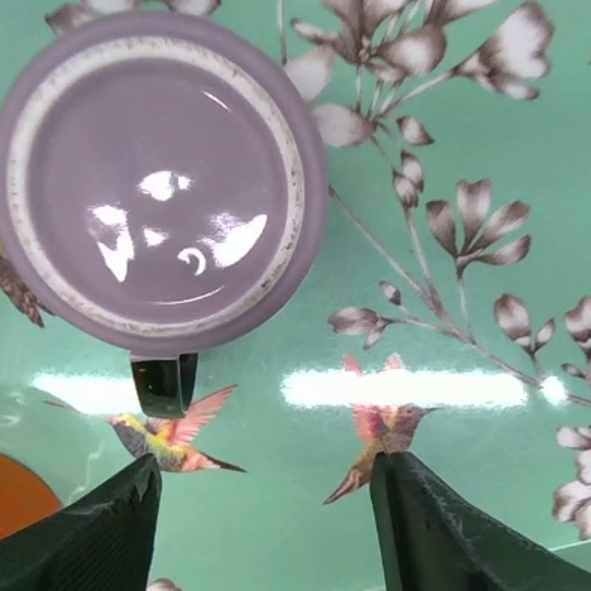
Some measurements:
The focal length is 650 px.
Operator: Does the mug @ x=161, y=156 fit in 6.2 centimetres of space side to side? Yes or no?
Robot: no
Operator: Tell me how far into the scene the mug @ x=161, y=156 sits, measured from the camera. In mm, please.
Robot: 151
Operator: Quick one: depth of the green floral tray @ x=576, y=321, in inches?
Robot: 10.5
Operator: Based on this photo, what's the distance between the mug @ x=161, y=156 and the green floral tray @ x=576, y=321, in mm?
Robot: 189
